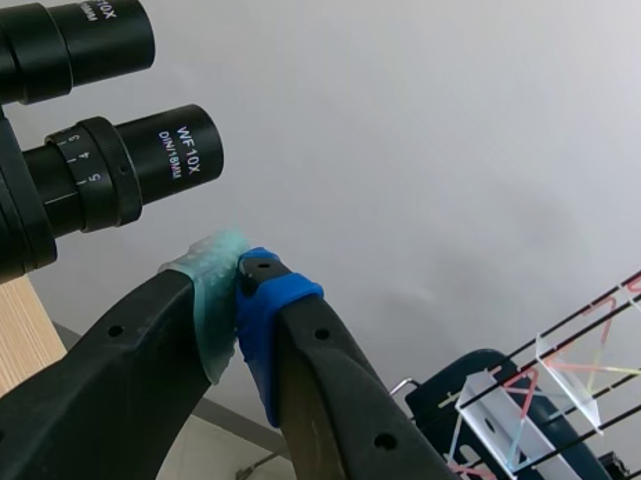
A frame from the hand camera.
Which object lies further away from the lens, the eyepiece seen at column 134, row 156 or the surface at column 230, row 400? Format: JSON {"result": "surface at column 230, row 400"}
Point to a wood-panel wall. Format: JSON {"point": null}
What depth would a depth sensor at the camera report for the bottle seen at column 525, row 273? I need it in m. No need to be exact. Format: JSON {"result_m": null}
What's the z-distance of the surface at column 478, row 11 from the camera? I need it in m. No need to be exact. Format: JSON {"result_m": 0.92}
